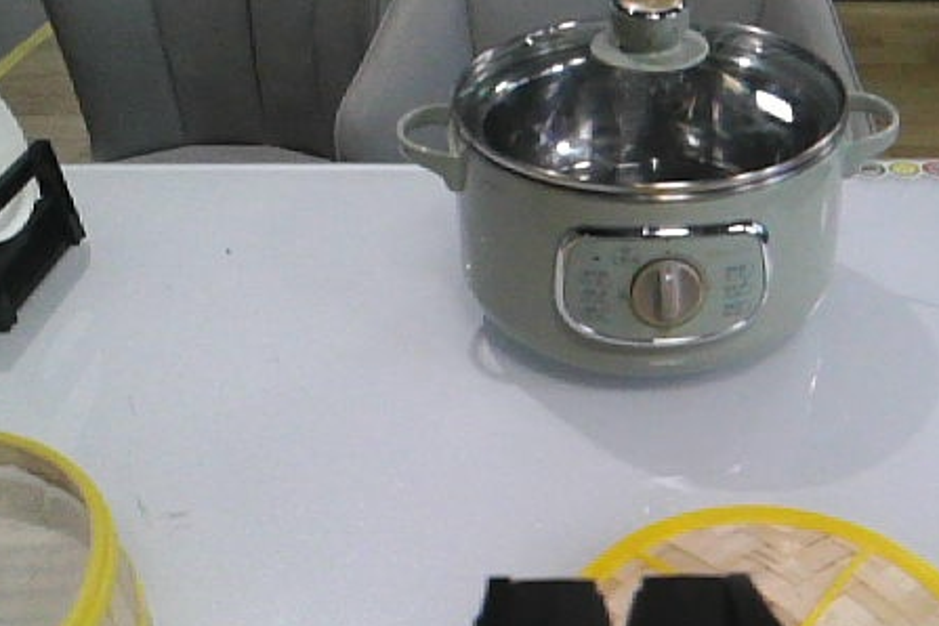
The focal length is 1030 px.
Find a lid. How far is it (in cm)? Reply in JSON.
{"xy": [641, 103], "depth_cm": 59.5}
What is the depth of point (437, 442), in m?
0.603
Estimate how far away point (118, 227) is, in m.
0.784
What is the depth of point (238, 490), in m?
0.572
